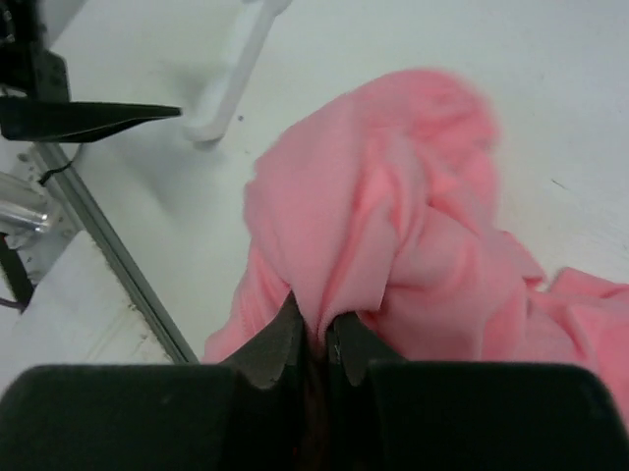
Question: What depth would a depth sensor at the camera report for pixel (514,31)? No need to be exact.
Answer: Around 280 millimetres

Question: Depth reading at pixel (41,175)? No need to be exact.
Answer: Around 476 millimetres

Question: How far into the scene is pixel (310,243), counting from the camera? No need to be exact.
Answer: Around 129 millimetres

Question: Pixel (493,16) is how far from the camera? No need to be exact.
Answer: Around 291 millimetres

